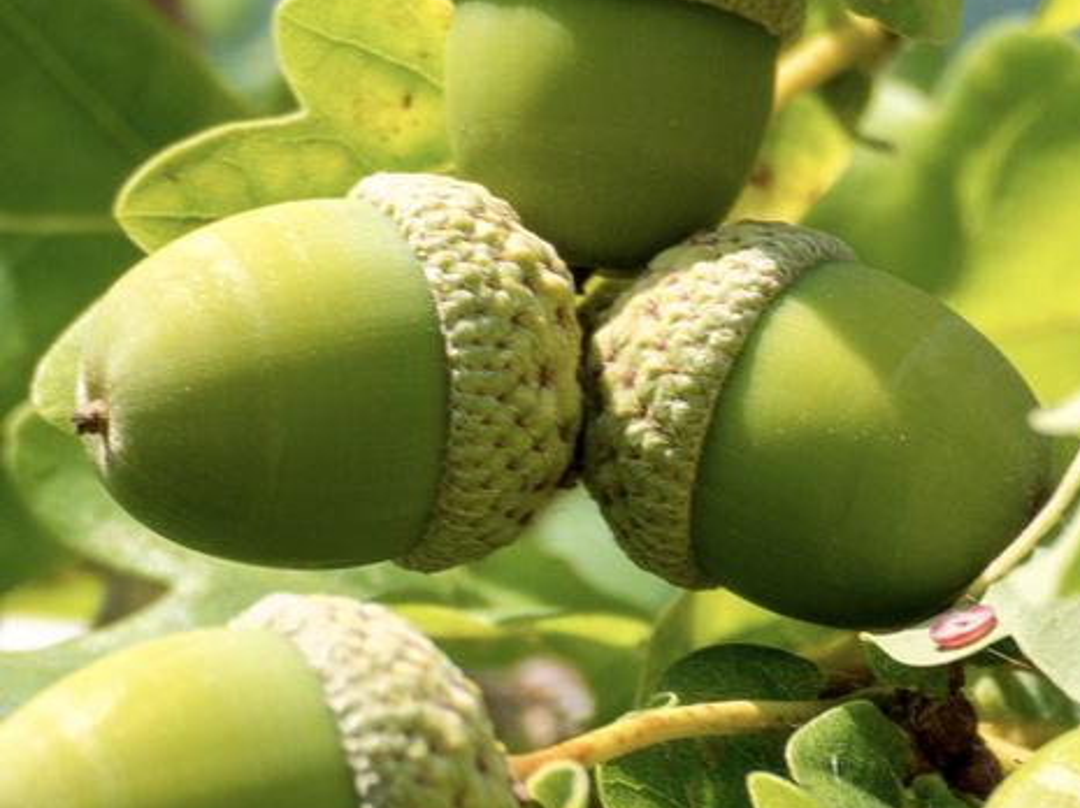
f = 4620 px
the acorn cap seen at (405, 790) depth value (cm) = 22.7
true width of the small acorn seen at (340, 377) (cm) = 1.9
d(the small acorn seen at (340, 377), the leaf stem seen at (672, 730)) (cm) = 2.6
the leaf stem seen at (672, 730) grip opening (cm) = 0.2
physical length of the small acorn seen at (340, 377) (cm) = 2.8
